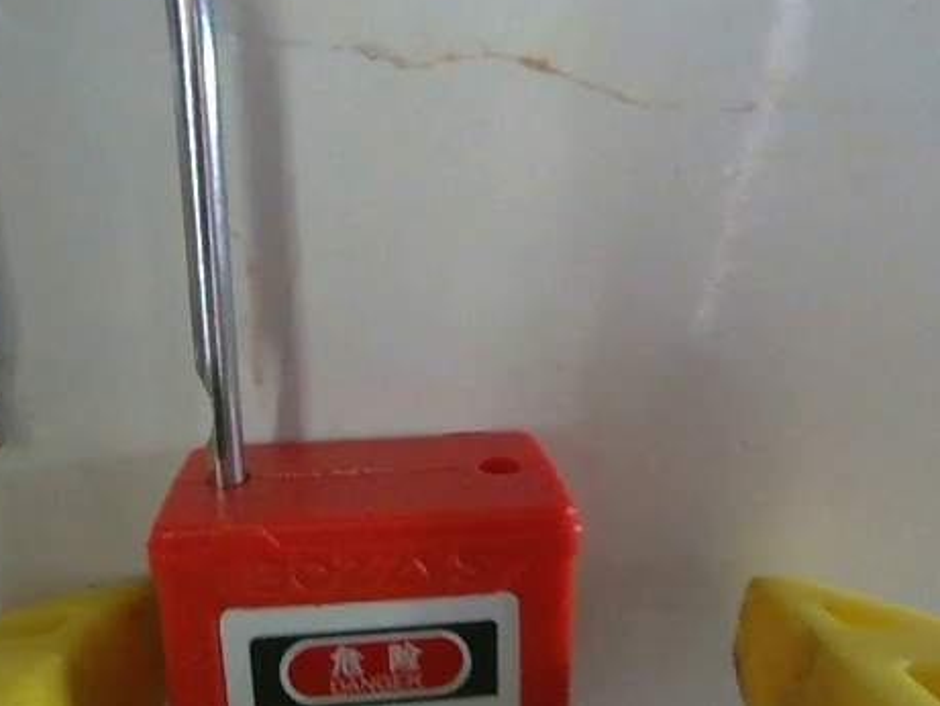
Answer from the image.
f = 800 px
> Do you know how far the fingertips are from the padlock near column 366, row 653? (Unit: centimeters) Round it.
2 cm
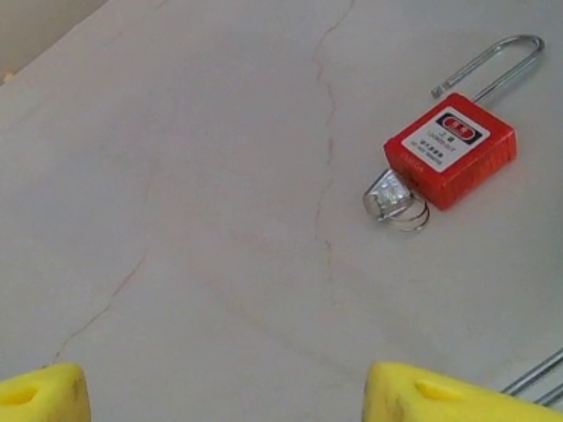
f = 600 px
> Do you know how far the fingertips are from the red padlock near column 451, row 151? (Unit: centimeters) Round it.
21 cm
